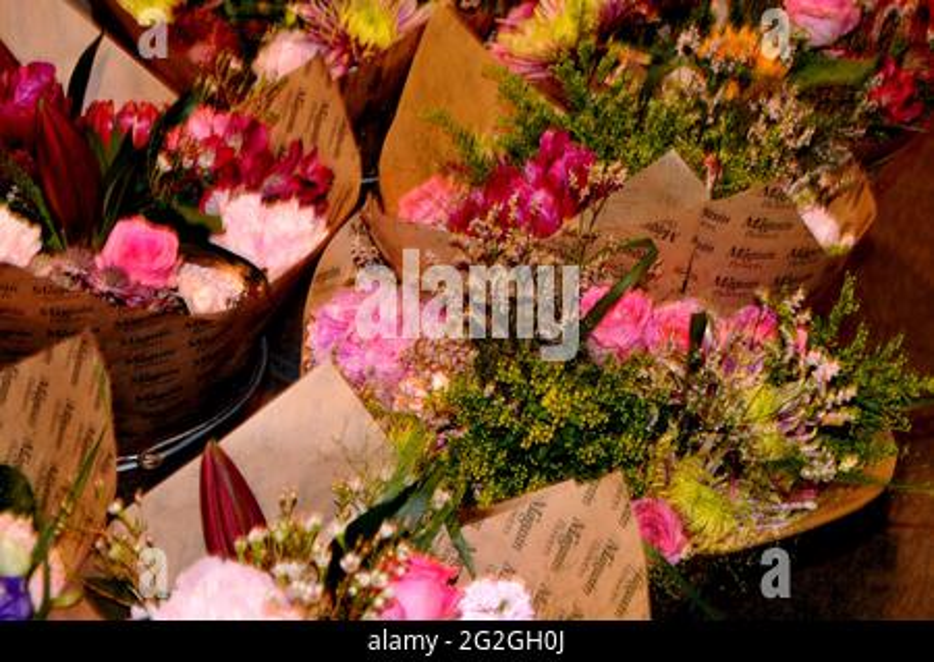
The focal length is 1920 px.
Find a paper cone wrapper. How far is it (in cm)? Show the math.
Position in the image: (503, 538)
Edge pixels: (191, 463), (644, 563)
Apparent size = √((644 − 191)² + (563 − 463)²) = 464 px
Physical size ≈ 25.6 cm
Distance = focal length × physical size / apparent size = 1920 × 25.6 / 464 = 105.9 cm
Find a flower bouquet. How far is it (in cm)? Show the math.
Position in the image: (353, 536)
Edge pixels: (117, 515), (640, 557)
Apparent size = √((640 − 117)² + (557 − 515)²) = 525 px
Physical size ≈ 28.5 cm
Distance = focal length × physical size / apparent size = 1920 × 28.5 / 525 = 104.2 cm
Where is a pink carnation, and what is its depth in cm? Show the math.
Position in the image: (225, 594)
Edge pixels: (154, 609), (285, 596)
Apparent size = √((285 − 154)² + (609 − 596)²) = 132 px
Physical size ≈ 6.6 cm
Distance = focal length × physical size / apparent size = 1920 × 6.6 / 132 = 96.0 cm
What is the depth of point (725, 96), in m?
1.30
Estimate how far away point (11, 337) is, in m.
1.15
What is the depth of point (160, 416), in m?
1.22
